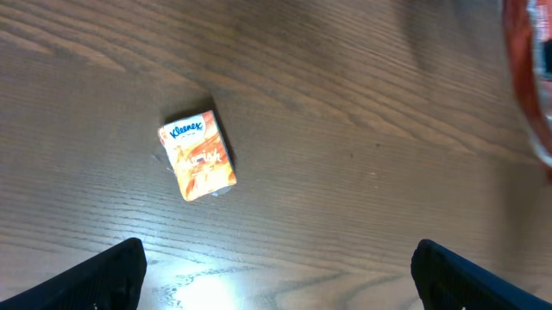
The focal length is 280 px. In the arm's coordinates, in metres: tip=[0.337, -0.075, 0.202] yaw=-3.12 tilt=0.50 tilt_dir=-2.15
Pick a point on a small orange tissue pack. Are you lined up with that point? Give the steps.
Small orange tissue pack: pixel (191, 137)
Going straight down, the gripper lands at: (221, 182)
Error right in the image ≈ -0.027 m
Error up in the image ≈ 0.043 m
Image right, in the arm's axes = (cos(yaw), sin(yaw)) = (cos(-3.12), sin(-3.12)) = (-1.000, -0.022)
Image up, in the arm's axes = (-sin(yaw), cos(yaw)) = (0.022, -1.000)
Move = error right * image right + error up * image up = -0.027 * (-1.000, -0.022) + 0.043 * (0.022, -1.000) = (0.028, -0.042) m
Target = tip + move = (0.337, -0.075) + (0.028, -0.042) = (0.365, -0.117) m
Length of the move = sqrt(0.028^2 + (-0.042)^2) = 0.050 m
Lined up (within 0.02 m)? 0.050 >= 0.02, so no
